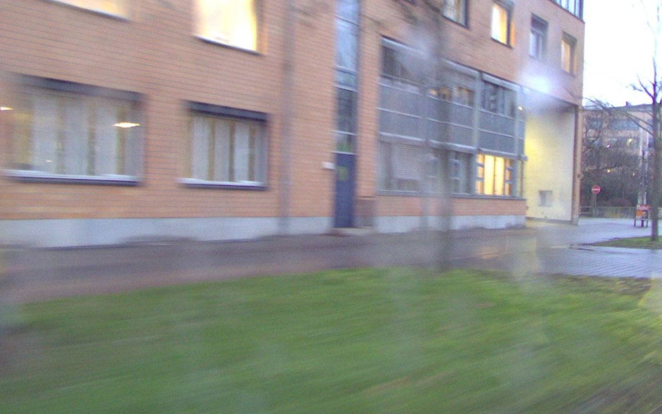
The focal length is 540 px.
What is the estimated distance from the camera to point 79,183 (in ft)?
36.6

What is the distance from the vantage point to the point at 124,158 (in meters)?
12.5

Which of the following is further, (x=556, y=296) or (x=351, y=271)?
(x=351, y=271)

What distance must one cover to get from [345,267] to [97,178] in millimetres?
6143

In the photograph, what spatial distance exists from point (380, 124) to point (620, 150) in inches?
1394

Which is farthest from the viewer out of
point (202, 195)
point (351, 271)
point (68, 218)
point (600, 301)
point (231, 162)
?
point (231, 162)

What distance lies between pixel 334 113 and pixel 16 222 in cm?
1069

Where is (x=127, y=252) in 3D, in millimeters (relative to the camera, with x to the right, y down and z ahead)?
(-3917, 851, 10122)

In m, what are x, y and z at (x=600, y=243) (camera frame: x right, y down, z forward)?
(8.60, 1.12, 17.54)

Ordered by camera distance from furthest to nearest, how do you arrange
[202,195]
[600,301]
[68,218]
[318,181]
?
[318,181], [202,195], [68,218], [600,301]

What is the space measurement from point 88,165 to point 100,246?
80.9 inches

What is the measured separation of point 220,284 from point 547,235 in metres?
16.0

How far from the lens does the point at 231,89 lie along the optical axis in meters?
13.8

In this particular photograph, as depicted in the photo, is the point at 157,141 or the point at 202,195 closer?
the point at 157,141

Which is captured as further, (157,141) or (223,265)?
(157,141)

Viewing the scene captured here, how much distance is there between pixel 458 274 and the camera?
9.21 m

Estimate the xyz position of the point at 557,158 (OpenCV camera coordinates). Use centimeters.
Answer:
(1306, -272, 3154)

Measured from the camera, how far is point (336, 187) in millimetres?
16900

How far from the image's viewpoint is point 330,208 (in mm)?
16542

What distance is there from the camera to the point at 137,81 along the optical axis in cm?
1201

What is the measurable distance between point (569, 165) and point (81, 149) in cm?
2721

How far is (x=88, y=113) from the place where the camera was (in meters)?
11.9

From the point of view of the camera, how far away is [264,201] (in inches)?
578
